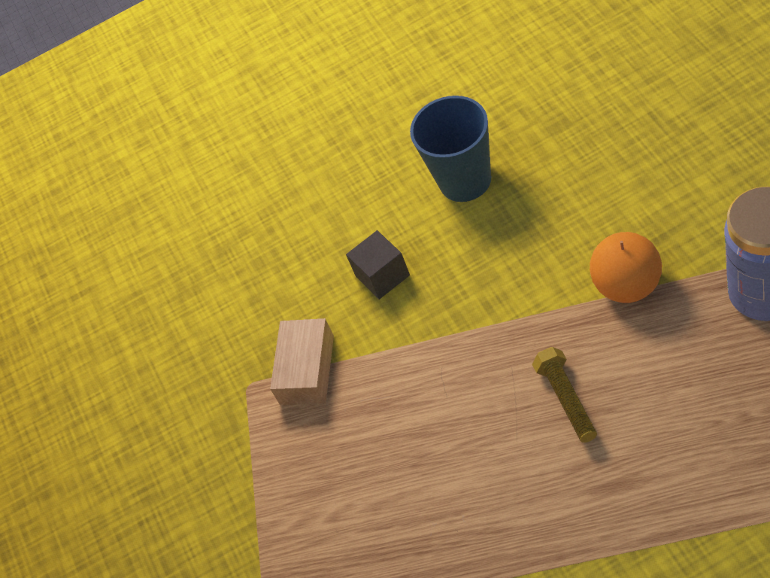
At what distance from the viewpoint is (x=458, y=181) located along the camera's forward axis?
1.30m

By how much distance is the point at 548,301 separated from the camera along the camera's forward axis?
1248mm

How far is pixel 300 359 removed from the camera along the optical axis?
124.0 cm

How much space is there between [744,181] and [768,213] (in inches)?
6.54

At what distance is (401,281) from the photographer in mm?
1297

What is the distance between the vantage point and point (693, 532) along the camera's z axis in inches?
43.23

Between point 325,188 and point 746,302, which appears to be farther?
point 325,188

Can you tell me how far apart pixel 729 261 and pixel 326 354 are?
0.36 m

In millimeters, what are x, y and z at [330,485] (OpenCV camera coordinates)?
(-47, 169, 1197)

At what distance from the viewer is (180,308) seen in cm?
134.2

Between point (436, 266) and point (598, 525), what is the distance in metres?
0.30

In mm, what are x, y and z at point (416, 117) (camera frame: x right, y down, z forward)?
(30, -159, 1294)

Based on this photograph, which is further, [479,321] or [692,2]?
[692,2]

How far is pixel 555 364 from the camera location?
118.8cm

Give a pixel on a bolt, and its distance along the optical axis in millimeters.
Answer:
(565, 391), 1171 millimeters

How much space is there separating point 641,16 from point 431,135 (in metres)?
0.27

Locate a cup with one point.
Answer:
(452, 135)

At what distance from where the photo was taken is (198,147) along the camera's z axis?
4.770ft

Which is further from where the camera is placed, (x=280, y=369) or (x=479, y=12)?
(x=479, y=12)
